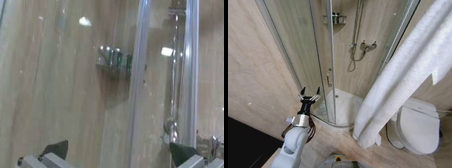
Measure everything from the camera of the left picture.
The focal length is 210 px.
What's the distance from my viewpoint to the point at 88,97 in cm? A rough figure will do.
104 centimetres
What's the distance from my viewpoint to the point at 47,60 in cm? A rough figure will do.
74 centimetres
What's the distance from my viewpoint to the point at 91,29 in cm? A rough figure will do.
103 centimetres
